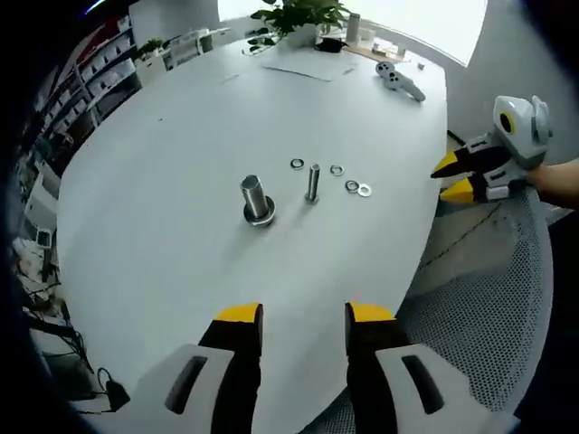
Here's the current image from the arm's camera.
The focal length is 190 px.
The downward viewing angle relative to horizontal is 64°.
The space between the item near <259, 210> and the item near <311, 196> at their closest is 1.5 inches.
